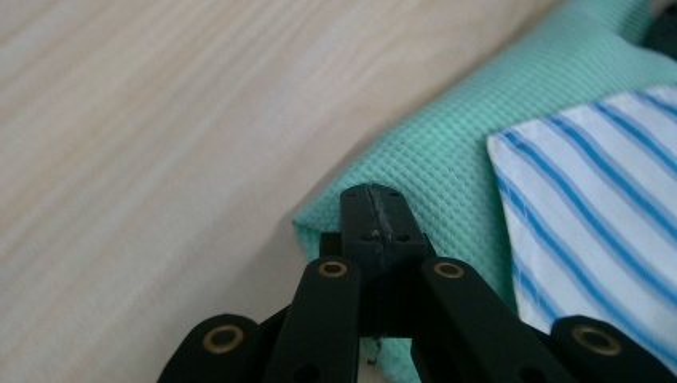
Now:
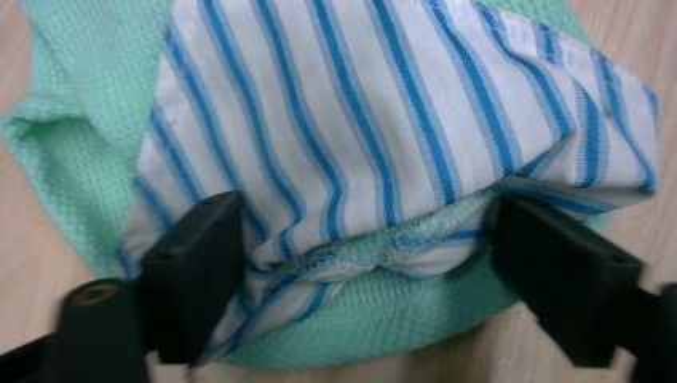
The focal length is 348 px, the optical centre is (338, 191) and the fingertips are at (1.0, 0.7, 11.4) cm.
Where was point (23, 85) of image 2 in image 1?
[284, 130]
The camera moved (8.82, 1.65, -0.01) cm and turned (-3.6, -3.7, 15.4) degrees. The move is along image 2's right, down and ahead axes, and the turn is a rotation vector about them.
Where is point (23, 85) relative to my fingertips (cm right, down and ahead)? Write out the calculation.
Same point in image 1: (284, 130)
Lens distortion: small
Without the rotation = (284, 130) rotated by (3.6, 3.7, -15.4) degrees = (289, 122)
Parallax in x = 289 - 23 = 266 px
Pixels from centre = 289 - 338 = -49 px
Depth = (focal length · move right - pixels from centre · move ahead) / parallax = (348 · 8.82 - (-49) · (-0.01)) / 266 = (3069.36 - 0.49) / 266 = 3068.87 / 266 = 11.5 cm
Right of the camera = (x - centre x) · depth / focal length = (23 - 338) · 11.5 / 348 = -10.4 cm
Down from the camera = (y - centre y) · depth / focal length = (85 - 191) · 11.5 / 348 = -3.5 cm
Offset = (right, down, depth) - fingertips = (-10.4, -3.5, 11.5) - (1.0, 0.7, 11.4) = (-11.4, -4.2, 0.1) cm
Is that point where the fingertips would close? no
